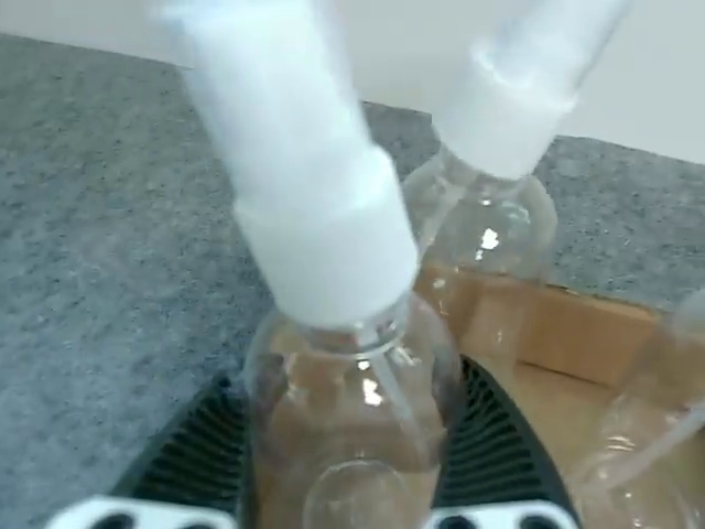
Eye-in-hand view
What's the depth to the point at 4,86? Report lengths in cm. 34.4 cm
distance camera the point at 484,485
Report lengths in cm. 8.3 cm
Distance of the point at 122,411 from camera < 10 cm? No
Which one is more distant from the lens: the point at 332,389 or the point at 136,453? The point at 136,453
